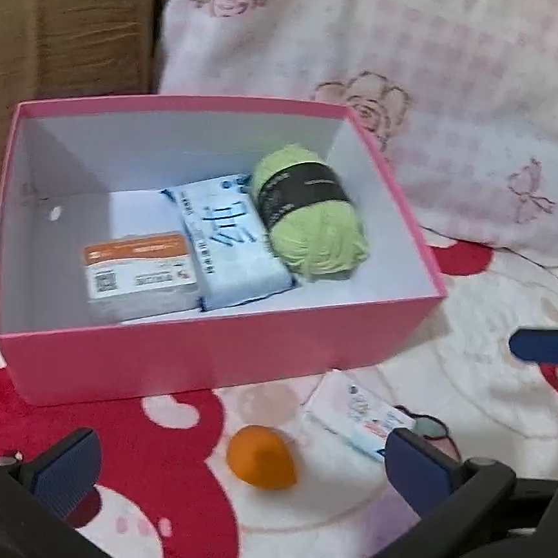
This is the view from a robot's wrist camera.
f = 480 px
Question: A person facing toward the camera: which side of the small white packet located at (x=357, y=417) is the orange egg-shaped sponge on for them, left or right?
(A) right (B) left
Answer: A

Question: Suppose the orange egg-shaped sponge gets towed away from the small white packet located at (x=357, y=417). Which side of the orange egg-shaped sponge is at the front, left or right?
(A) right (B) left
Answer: B

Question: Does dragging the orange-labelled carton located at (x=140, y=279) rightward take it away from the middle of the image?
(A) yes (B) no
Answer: B

